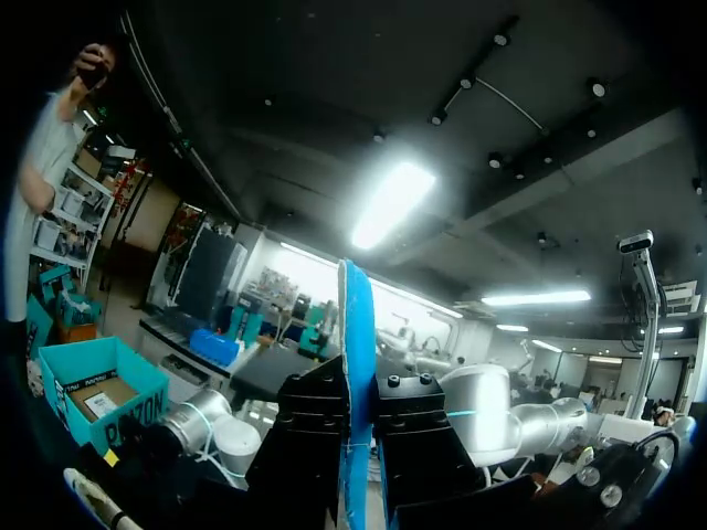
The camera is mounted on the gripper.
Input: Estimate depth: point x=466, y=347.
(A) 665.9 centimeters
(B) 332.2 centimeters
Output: A
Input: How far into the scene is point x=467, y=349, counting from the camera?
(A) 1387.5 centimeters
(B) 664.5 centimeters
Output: B
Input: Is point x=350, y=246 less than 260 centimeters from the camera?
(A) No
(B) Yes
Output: A
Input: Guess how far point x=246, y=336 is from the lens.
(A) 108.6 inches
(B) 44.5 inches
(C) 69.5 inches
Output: C
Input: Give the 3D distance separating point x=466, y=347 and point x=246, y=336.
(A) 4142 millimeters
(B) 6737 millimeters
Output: B
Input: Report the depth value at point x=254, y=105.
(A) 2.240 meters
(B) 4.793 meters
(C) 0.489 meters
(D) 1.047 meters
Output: A
